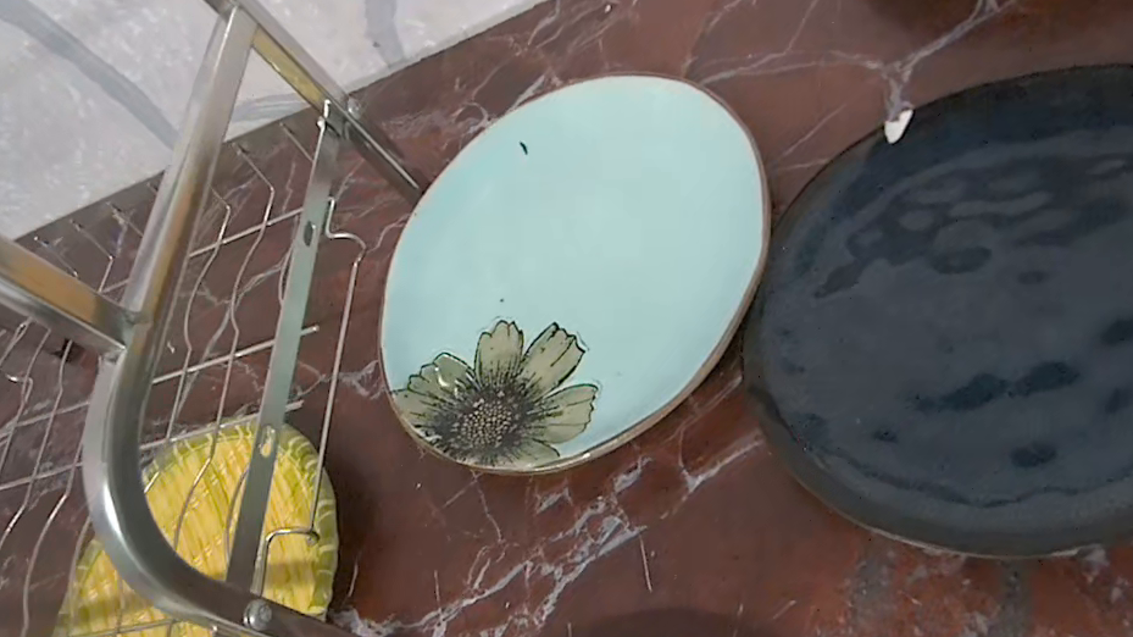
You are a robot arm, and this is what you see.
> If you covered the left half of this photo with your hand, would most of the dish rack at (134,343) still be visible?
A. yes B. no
B. no
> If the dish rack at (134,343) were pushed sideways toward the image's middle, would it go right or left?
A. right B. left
A. right
